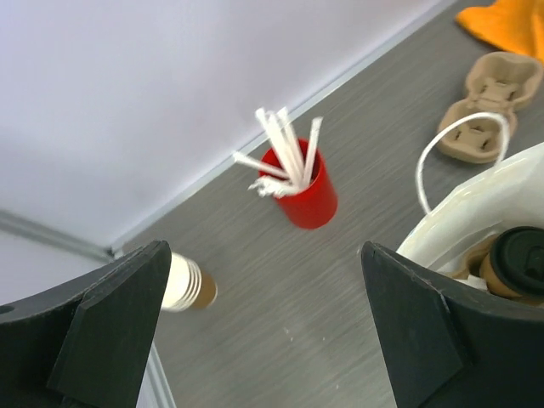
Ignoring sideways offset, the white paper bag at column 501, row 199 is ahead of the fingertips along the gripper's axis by 17.9 cm.
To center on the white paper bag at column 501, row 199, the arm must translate right.
